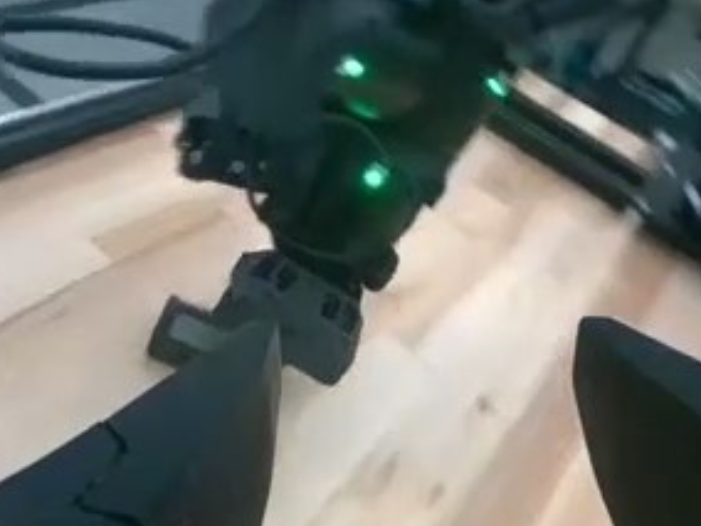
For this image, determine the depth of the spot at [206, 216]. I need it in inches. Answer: 20.3 inches
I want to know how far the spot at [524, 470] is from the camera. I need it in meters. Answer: 0.445 meters
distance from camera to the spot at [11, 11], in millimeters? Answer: 2427 millimeters
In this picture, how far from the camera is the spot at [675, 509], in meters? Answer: 0.081 meters
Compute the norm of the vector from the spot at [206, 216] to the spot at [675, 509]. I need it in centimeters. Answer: 45.6 centimeters
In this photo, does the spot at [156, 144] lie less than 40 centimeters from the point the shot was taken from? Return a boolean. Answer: false
